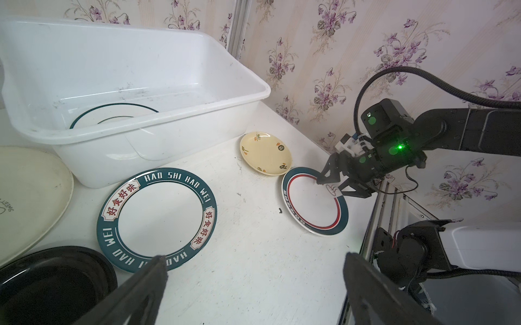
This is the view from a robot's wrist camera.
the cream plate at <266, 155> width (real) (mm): 152
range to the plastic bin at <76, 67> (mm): 398
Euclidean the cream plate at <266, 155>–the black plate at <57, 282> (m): 0.429
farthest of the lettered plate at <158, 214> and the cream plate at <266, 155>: cream plate
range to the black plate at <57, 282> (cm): 23.0
